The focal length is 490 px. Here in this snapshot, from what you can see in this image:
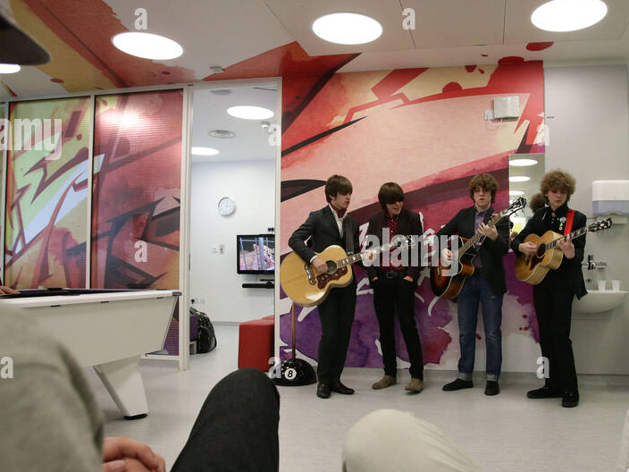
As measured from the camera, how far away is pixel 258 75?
5325mm

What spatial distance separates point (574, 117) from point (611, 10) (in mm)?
957

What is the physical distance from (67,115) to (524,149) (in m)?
4.86

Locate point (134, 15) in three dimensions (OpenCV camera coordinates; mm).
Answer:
(-1293, -1630, 4326)

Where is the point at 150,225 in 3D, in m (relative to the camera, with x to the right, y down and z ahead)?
(-1.62, -0.06, 5.58)

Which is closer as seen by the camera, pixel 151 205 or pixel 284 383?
pixel 284 383

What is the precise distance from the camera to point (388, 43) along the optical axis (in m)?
4.32

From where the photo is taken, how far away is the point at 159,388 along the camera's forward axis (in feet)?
13.8

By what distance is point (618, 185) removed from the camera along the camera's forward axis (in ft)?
12.8

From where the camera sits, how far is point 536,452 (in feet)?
7.31

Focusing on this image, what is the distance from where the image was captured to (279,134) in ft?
16.8

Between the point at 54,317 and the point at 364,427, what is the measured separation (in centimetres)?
216

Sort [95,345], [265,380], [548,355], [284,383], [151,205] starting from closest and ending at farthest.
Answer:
[265,380] → [95,345] → [548,355] → [284,383] → [151,205]

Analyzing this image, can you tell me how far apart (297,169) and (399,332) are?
1.87m

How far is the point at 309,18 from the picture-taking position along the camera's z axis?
4.07 metres

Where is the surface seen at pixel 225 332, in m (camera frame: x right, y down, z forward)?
(-1.36, 1.59, 8.26)

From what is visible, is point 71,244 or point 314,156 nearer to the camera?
point 314,156

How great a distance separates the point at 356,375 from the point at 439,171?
205 centimetres

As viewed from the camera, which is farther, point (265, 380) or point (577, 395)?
point (577, 395)

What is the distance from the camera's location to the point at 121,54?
4.97m

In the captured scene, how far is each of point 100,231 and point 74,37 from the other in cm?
190

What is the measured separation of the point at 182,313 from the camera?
17.1 feet

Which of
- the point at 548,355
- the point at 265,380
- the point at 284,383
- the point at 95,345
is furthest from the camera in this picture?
the point at 284,383
